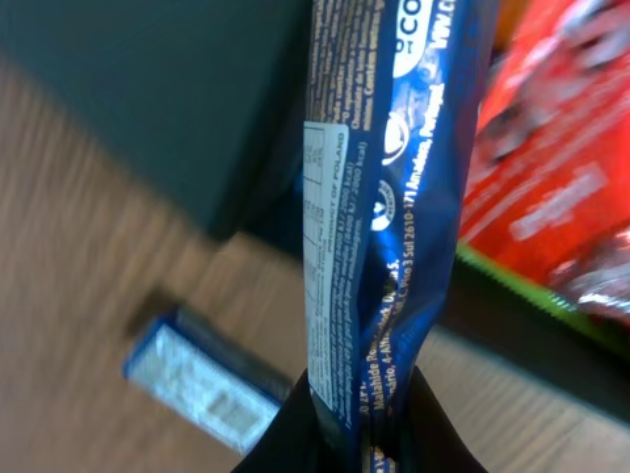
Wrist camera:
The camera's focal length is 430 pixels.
Checking pixel (139, 356) against pixel (592, 304), the farther from the camera turns out to be pixel (139, 356).
The estimated depth of pixel (42, 260) from the camera is 226 millimetres.
In camera coordinates, pixel (546, 68) has a depth of 109 millimetres.
A straight line from pixel (42, 260) to pixel (592, 304) would be 247 millimetres long.
Relative to the camera, pixel (188, 129) sits at a depth of 190 millimetres.
From where the picture was taken, pixel (505, 422) is about 213 millimetres away.
